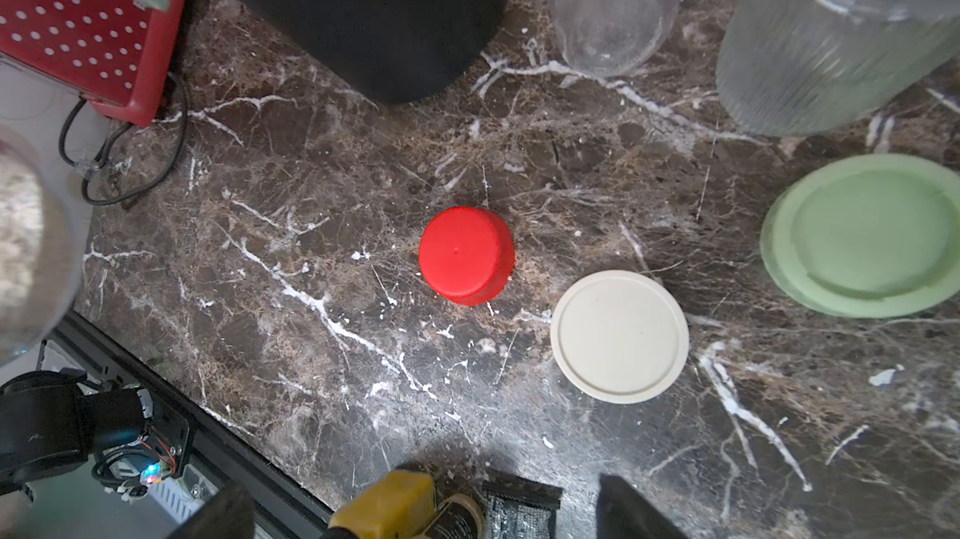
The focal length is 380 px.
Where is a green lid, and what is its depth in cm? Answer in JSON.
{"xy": [871, 236], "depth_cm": 20.1}
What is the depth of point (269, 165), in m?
0.415
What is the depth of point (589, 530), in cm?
26.1
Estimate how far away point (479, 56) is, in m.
0.313
